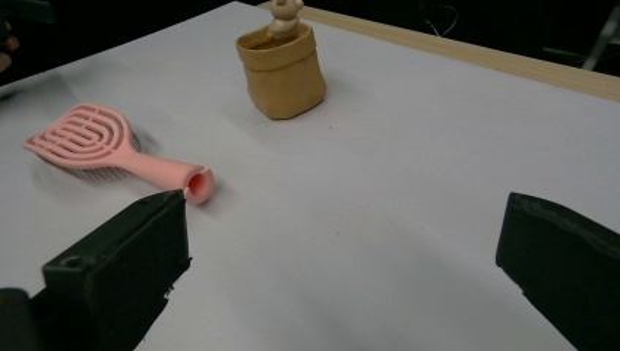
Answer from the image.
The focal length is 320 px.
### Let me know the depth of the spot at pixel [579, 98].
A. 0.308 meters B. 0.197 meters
A.

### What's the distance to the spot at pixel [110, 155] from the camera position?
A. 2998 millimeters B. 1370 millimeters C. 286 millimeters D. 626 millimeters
C.

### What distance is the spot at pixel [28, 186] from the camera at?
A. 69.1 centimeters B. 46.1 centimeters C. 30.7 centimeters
C.

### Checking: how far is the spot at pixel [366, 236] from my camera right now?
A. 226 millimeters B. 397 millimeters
A.

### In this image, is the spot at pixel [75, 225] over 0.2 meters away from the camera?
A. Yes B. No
A.

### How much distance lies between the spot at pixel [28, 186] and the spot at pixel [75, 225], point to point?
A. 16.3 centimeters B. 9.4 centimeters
B.

